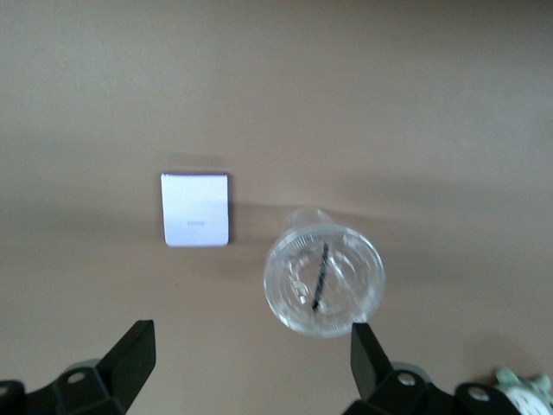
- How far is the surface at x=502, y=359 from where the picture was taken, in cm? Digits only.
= 46.7
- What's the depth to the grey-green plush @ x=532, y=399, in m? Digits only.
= 0.425
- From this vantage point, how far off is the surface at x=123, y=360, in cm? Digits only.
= 12.0
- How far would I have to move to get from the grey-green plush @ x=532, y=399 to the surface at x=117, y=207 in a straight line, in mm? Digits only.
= 576
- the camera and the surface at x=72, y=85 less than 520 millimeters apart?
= Yep.
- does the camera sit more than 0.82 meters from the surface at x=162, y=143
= Nope.
